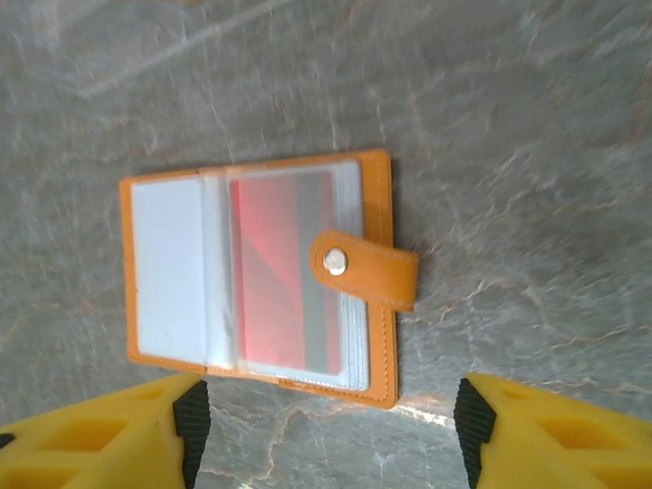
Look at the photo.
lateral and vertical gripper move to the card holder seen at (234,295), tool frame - Left by 0.046 m, then down by 0.034 m.
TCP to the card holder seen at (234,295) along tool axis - 0.090 m.
